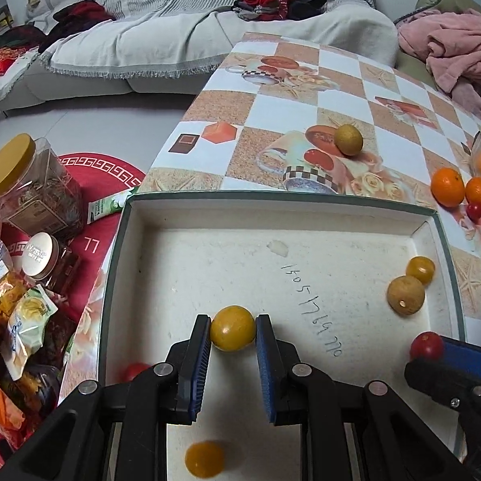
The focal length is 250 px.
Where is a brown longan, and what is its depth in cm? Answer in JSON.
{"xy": [406, 295], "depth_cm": 12.3}
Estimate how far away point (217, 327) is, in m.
0.112
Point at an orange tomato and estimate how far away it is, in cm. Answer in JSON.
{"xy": [205, 459], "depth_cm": 9.5}
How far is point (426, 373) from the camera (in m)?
0.089
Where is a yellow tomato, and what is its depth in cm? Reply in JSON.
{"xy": [232, 328], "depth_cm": 11.0}
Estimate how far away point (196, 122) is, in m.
0.210
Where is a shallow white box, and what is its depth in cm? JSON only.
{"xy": [272, 202], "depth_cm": 14.0}
